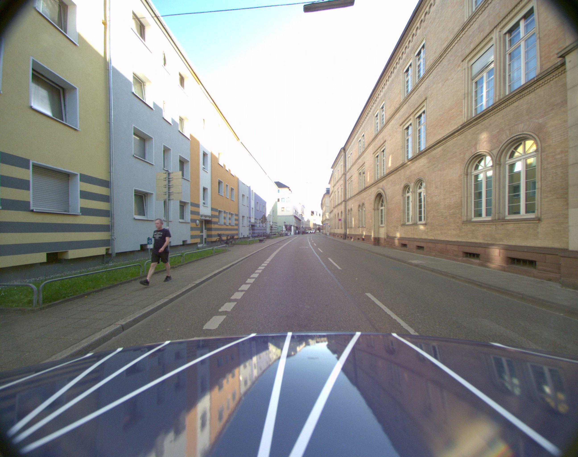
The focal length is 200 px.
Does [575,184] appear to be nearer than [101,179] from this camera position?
Yes

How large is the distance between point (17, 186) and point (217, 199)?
13.0m

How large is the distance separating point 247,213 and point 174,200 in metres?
20.5

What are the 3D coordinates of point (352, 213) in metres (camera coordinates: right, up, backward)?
(8.45, 2.28, -27.37)

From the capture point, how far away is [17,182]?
517 cm

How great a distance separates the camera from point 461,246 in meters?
8.84

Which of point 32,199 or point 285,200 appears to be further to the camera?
point 285,200

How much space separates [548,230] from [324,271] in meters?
6.59

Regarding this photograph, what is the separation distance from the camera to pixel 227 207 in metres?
20.3

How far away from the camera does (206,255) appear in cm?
1159

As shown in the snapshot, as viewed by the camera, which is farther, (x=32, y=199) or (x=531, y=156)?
(x=531, y=156)

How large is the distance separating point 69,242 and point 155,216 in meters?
4.06

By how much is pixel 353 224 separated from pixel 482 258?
64.0 feet

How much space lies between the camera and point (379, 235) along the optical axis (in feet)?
62.9

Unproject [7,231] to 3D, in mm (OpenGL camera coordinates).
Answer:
(-6938, -10, -4988)

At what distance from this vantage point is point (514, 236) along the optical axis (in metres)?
6.71

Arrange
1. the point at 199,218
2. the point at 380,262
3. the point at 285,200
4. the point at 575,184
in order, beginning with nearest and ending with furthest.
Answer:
1. the point at 575,184
2. the point at 380,262
3. the point at 199,218
4. the point at 285,200

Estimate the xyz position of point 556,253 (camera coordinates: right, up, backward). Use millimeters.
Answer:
(7312, -628, -5580)

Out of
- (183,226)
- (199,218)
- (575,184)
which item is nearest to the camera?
(575,184)

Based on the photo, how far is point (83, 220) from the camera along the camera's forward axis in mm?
6833

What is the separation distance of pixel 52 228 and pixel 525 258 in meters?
14.3

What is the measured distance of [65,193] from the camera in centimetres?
654

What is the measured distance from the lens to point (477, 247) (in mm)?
8059
